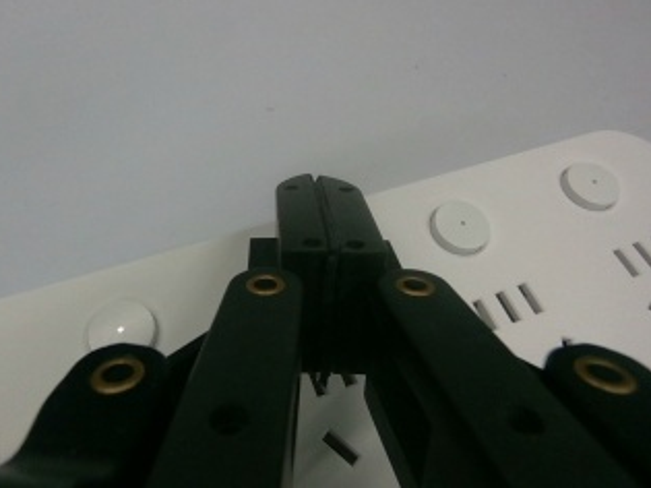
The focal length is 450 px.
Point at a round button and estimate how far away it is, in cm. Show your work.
Pixel: (457, 224)
Edges: (439, 207), (480, 248)
Size in the image = √((480 - 439)² + (248 - 207)²) = 58 px
Real size ≈ 1.4 cm
Distance from the camera = focal length × real size / size in the image = 450 × 1.4 / 58 = 10.9 cm
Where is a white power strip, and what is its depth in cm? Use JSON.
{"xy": [567, 232], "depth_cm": 11.7}
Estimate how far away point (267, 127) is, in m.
0.170
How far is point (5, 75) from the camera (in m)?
0.177
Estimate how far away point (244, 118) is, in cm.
17.1
